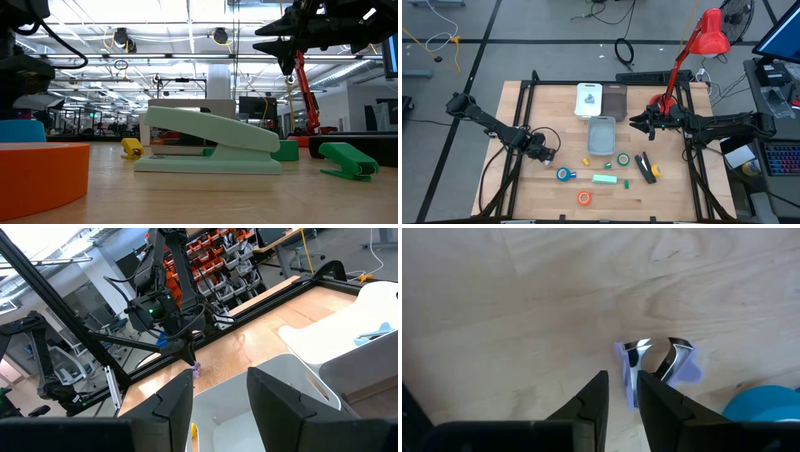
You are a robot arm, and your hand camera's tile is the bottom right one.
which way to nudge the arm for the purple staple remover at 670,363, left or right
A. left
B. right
B.

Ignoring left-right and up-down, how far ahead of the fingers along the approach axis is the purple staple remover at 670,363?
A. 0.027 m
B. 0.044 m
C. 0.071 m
A.

